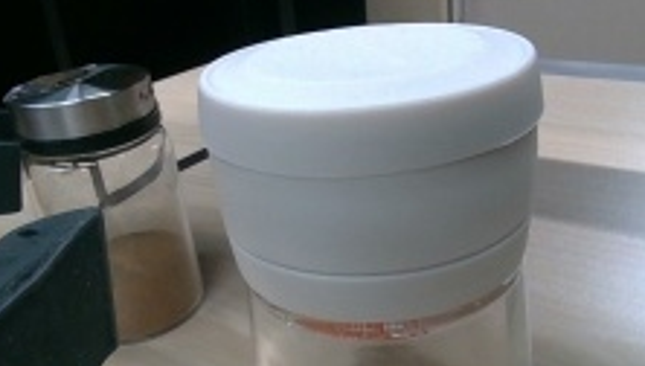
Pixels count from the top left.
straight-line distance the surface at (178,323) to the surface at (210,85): 20.7 cm
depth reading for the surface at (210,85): 10.6 cm
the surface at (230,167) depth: 10.2 cm
